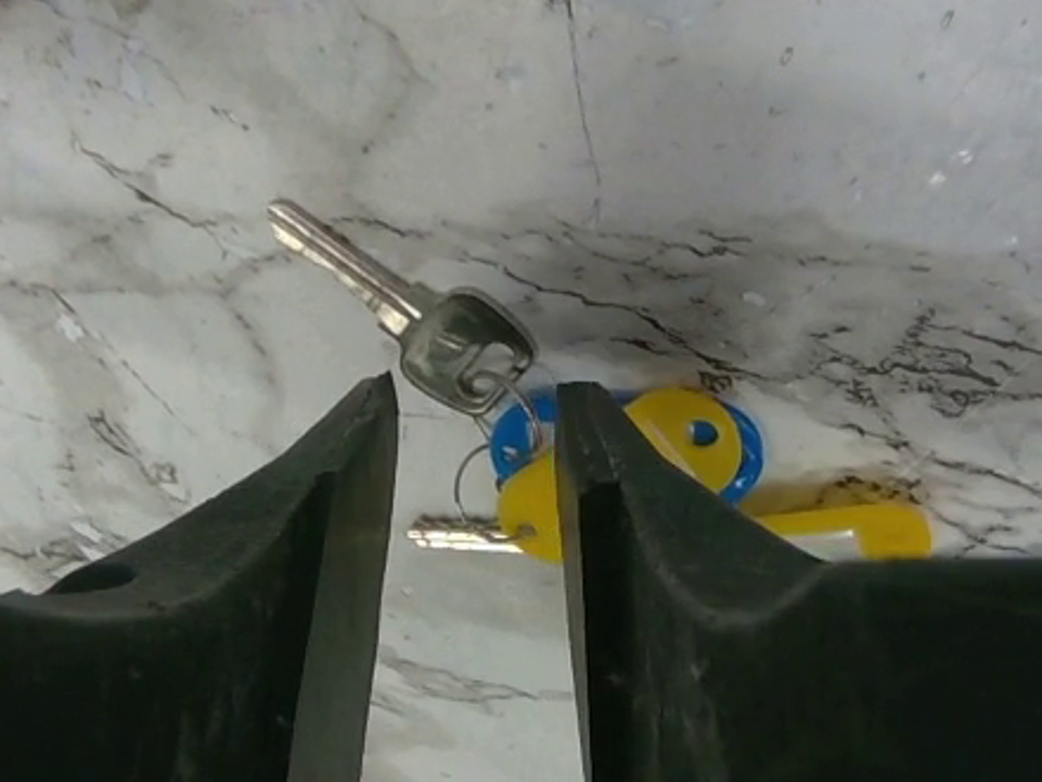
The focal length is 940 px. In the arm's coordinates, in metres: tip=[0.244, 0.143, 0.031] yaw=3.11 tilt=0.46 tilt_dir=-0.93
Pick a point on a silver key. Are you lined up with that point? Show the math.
Silver key: pixel (462, 347)
Going straight down, the gripper lands at: (503, 342)
Gap right in the image ≈ -0.006 m
Gap up in the image ≈ 0.000 m
Image right, in the arm's axes = (cos(yaw), sin(yaw)) = (cos(3.11), sin(3.11)) = (-1.000, 0.032)
Image up, in the arm's axes = (-sin(yaw), cos(yaw)) = (-0.032, -1.000)
Move = gap right × image right + gap up × image up = -0.006 × (-1.000, 0.032) + 0.000 × (-0.032, -1.000) = (0.006, 0.000) m
Goal = tip + move = (0.244, 0.143) + (0.006, 0.000) = (0.250, 0.143) m
Length of the move = √(0.006² + 0.000²) = 0.006 m
Lined up (within 0.02 m)? 0.006 < 0.02, so yes
